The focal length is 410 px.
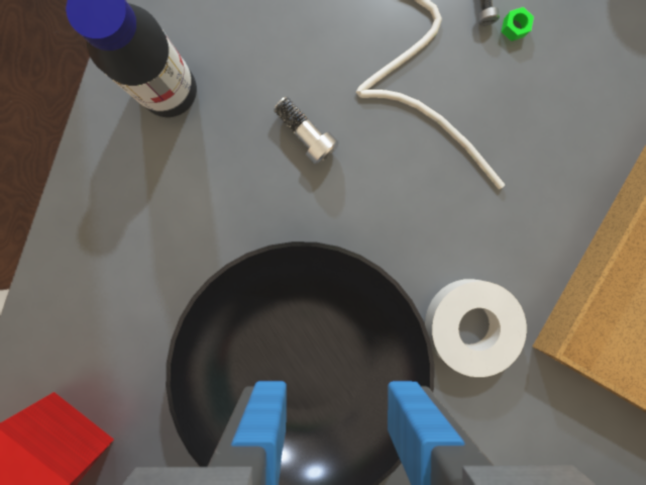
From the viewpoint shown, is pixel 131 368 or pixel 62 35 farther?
pixel 62 35

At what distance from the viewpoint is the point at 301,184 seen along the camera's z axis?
0.317 meters

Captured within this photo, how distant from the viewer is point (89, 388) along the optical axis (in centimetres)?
31.0

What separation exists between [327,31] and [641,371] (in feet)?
1.202

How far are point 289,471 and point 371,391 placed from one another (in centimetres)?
8.2

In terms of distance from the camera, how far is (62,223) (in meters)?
0.310

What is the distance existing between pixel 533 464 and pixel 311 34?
382 millimetres

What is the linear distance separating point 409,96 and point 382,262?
133 mm

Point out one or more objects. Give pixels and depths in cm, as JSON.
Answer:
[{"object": "block", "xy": [48, 445], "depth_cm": 26.6}, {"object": "bowl", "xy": [305, 344], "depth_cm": 31.2}, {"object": "nut", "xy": [523, 20], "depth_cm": 31.9}, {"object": "bottle", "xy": [134, 54], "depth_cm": 22.9}, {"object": "bolt", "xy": [306, 131], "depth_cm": 29.7}]

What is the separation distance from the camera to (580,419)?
324mm

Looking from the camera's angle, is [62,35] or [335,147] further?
[62,35]

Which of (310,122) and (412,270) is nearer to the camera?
(310,122)

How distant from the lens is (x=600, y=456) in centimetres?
32.4

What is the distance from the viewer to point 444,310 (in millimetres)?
301

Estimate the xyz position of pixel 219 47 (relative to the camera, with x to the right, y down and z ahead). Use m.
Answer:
(-0.080, -0.151, 0.315)

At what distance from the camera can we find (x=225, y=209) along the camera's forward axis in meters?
0.314

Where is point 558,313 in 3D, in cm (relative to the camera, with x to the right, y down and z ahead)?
(18.3, 5.5, 31.4)

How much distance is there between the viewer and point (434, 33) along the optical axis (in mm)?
316
